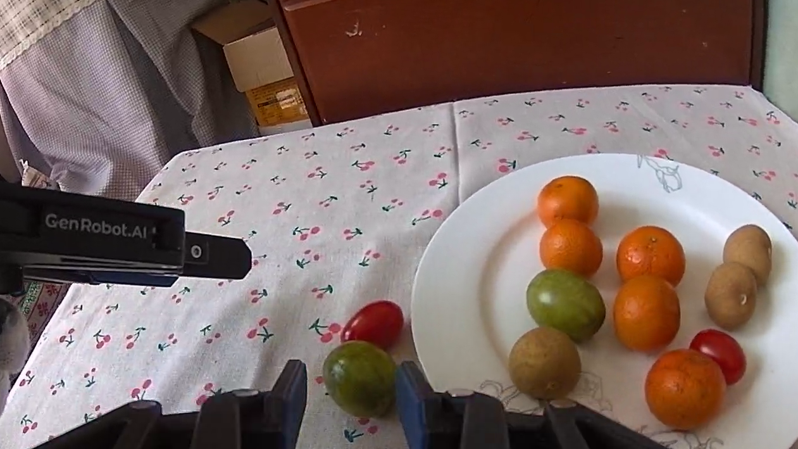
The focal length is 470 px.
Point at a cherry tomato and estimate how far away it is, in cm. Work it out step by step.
Location: (379, 322)
Endpoints: (350, 318), (402, 327)
Apparent size = sqrt((402 - 350)**2 + (327 - 318)**2) = 53 px
Real size ~ 2.3 cm
Distance from the camera = focal length * real size / apparent size = 470 * 2.3 / 53 = 20.4 cm
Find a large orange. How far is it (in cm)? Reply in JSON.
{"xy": [685, 385], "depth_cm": 12.2}
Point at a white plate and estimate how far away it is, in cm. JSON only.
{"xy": [478, 265], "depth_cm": 22.2}
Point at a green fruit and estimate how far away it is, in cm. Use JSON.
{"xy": [562, 303], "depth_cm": 16.9}
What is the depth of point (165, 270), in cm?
15.6
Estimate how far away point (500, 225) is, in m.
0.236
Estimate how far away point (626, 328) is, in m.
0.157
